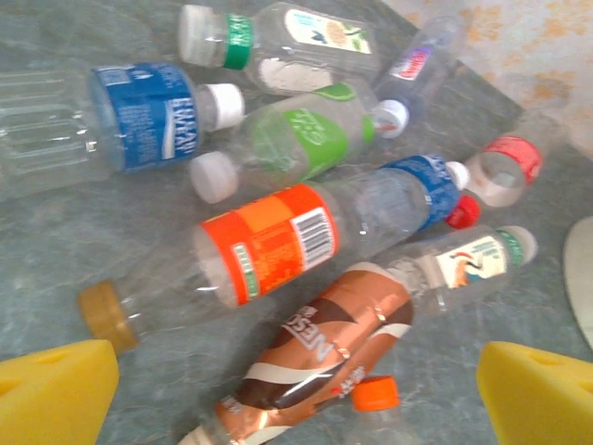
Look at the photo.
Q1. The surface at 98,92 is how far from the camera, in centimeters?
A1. 19 centimeters

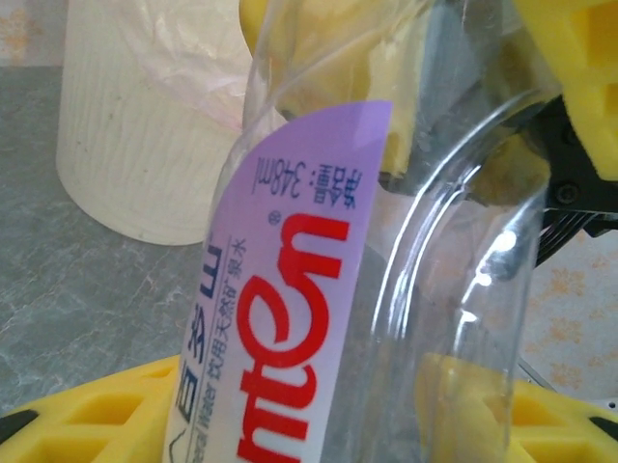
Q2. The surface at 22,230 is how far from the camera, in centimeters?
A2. 35 centimeters

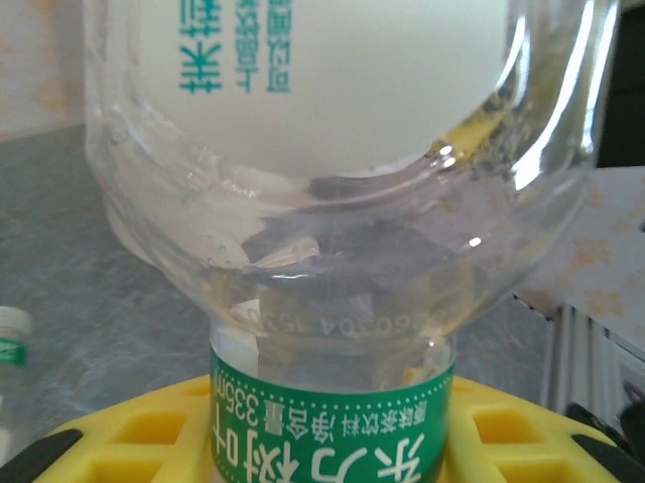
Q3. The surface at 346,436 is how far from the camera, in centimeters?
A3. 4 centimeters

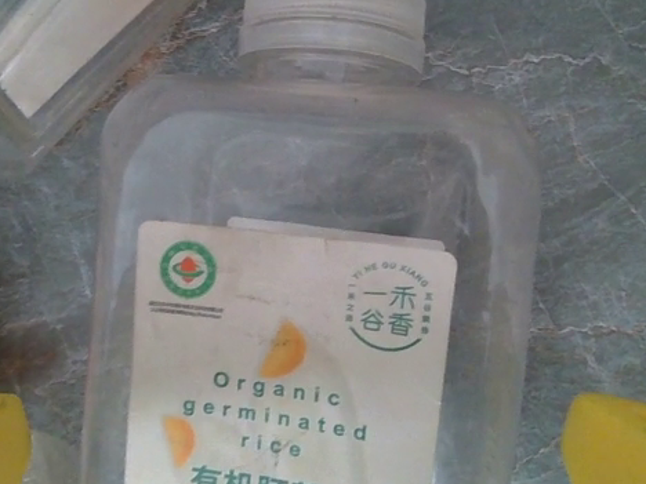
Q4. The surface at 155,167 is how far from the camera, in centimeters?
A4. 10 centimeters

